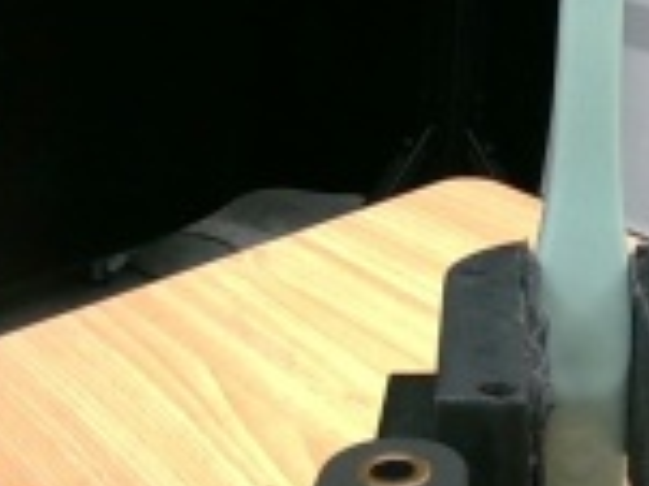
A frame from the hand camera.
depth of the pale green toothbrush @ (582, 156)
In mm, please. 93mm
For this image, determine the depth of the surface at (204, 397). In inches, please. 14.7in
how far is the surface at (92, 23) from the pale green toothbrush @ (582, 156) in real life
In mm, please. 1389mm
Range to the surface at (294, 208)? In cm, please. 196.0cm
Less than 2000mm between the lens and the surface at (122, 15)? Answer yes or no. yes
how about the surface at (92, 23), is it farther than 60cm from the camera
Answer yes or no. yes
